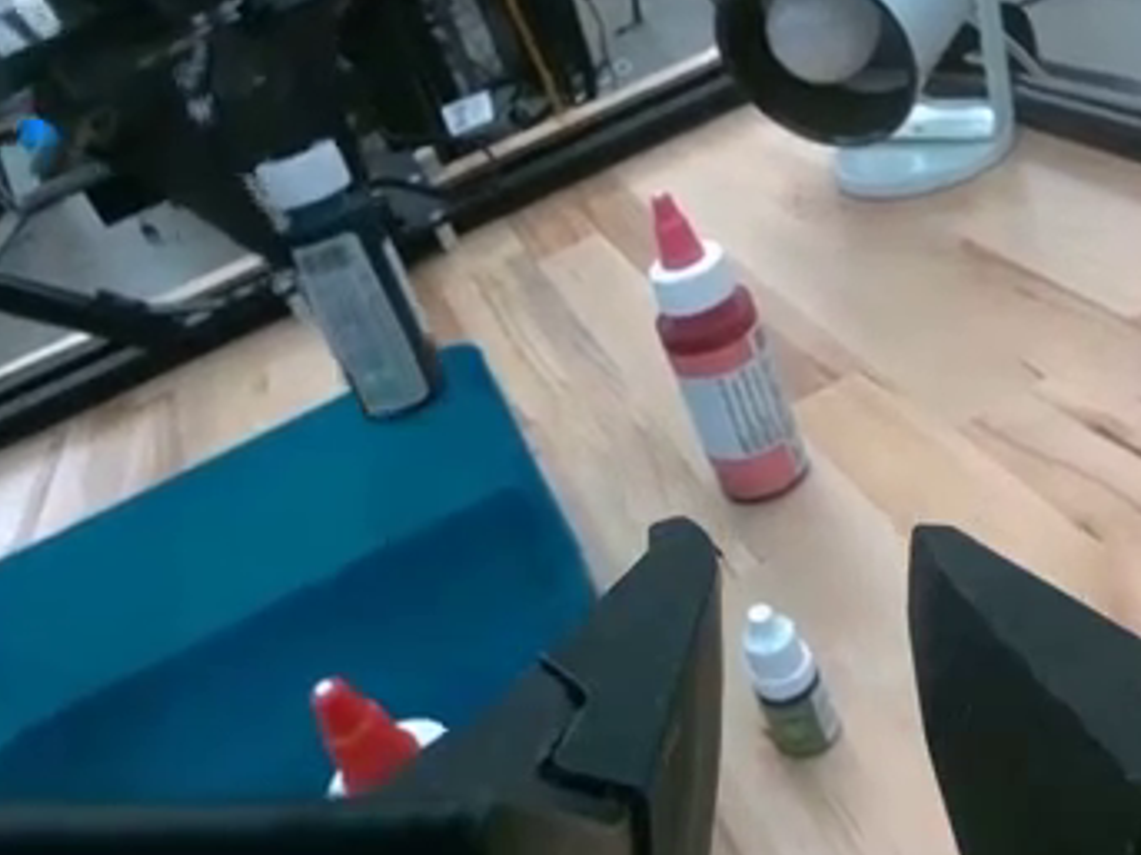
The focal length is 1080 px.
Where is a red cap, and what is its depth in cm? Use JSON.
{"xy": [370, 743], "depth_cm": 20.2}
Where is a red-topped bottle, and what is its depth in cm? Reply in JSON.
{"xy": [713, 334], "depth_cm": 36.4}
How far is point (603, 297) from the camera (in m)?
0.59
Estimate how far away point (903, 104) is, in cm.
52.2
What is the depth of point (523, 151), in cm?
80.5
